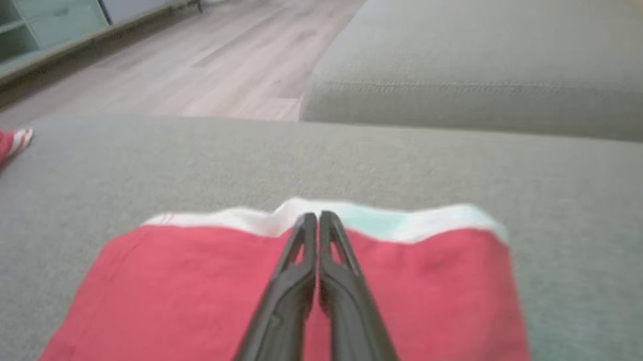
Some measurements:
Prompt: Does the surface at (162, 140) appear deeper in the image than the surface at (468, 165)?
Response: Yes.

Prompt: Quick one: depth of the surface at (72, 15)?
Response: 176.7 cm.

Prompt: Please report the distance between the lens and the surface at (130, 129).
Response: 33.5 cm.

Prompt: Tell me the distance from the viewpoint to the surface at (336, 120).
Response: 47.8 cm.

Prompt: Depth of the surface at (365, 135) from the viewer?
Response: 26.9 cm.

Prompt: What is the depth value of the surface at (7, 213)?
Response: 23.1 cm.

